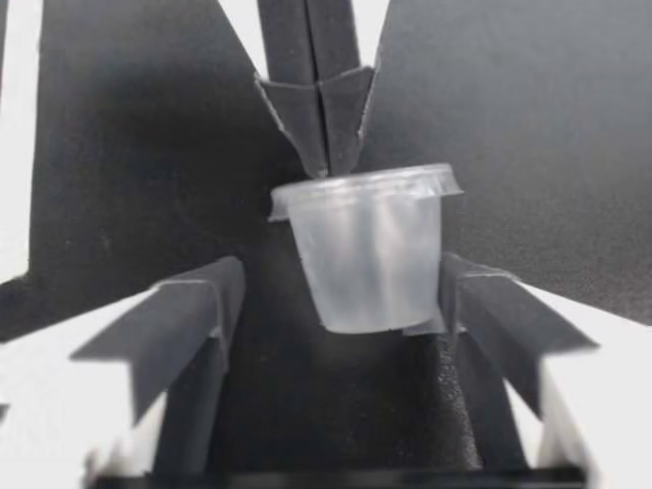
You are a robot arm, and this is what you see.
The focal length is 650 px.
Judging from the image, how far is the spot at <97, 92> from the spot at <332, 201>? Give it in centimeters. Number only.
9.2
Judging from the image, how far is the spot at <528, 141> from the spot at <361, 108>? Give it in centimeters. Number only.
6.9
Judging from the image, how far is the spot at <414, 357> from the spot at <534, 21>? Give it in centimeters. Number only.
11.1
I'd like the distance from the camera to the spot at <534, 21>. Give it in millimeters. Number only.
200
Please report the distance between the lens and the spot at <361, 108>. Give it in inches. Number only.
5.5
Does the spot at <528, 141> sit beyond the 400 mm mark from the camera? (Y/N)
N.
